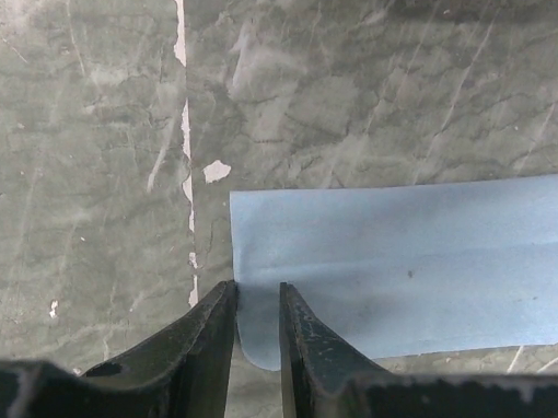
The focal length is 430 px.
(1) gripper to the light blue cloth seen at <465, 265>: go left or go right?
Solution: right
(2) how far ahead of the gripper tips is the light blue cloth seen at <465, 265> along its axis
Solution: 1.5 centimeters or so.
